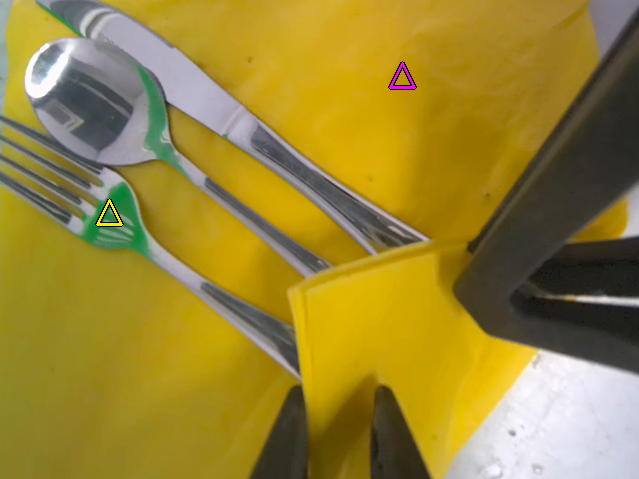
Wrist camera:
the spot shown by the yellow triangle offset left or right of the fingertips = 7.6 centimeters to the left
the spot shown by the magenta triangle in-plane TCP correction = 2.0 centimeters to the right and 5.8 centimeters up
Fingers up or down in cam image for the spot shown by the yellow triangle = up
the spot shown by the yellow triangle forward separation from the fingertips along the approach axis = 5.5 centimeters
